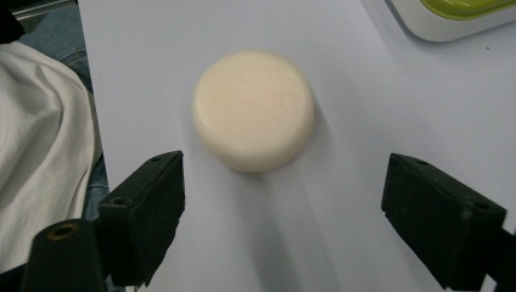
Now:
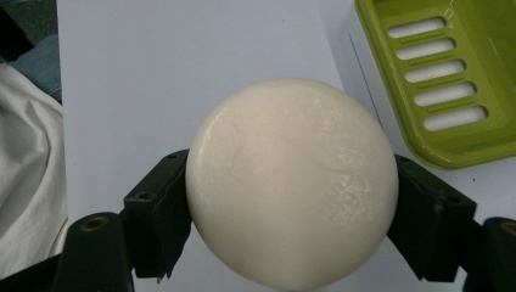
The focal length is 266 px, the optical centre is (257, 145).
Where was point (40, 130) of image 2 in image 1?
[51, 91]
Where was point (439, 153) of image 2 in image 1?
[456, 2]
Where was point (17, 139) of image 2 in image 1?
[30, 98]
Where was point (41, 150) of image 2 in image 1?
[54, 108]
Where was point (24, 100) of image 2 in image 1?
[33, 64]
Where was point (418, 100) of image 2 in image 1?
out of view
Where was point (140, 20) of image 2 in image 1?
out of view
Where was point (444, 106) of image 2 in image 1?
out of view
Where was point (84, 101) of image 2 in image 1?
[104, 26]
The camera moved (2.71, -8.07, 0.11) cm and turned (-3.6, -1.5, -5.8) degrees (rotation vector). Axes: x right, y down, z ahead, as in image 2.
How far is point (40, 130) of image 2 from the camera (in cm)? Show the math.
Match in image 1: (51, 91)
Lens distortion: small
Corrected for the turn = (51, 91) rotated by (3.6, 1.5, 5.8) degrees = (66, 54)
Disparity in y = 54 - 130 = -76 px
Pixels from centre = 54 - 145 = -91 px
Depth = (focal length × move down - pixels from centre × move ahead) / disparity = (266 × (-8.07) - (-91) × 0.11) / (-76) = (-2146.62 - (-10.01)) / (-76) = -2136.61 / (-76) = 28.1 cm
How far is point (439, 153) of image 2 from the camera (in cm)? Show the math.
Match in image 1: (456, 2)
Lens distortion: small
Corrected for the turn = (456, 2) rotated by (3.6, 1.5, 5.8) degrees = (490, -1)
Disparity in y = -1 - 153 = -154 px
Pixels from centre = -1 - 145 = -146 px
Depth = (focal length × move down - pixels from centre × move ahead) / disparity = (266 × (-8.07) - (-146) × 0.11) / (-154) = (-2146.62 - (-16.06)) / (-154) = -2130.56 / (-154) = 13.8 cm
